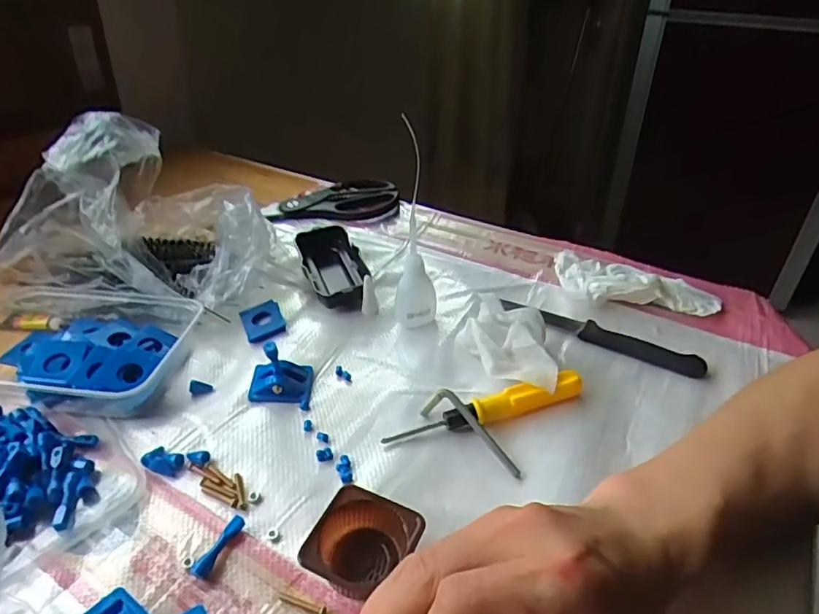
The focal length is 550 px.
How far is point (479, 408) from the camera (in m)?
0.37
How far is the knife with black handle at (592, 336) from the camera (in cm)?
44.5
